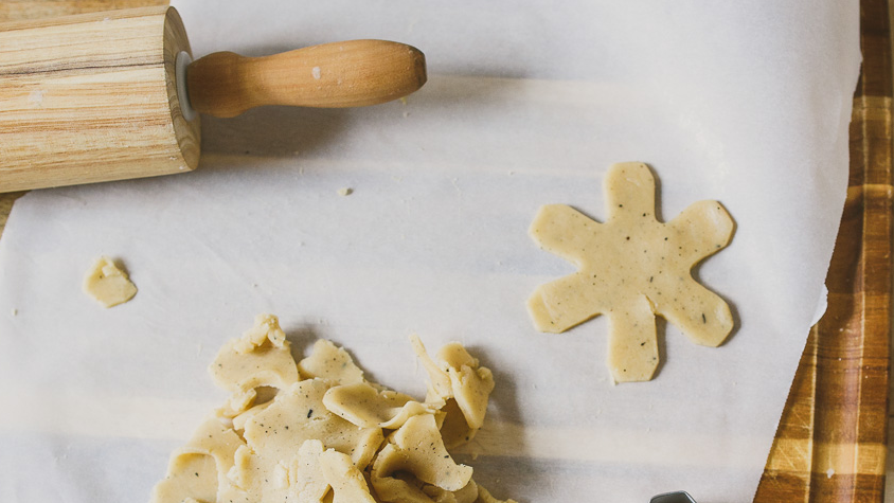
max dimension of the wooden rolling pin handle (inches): 3.2
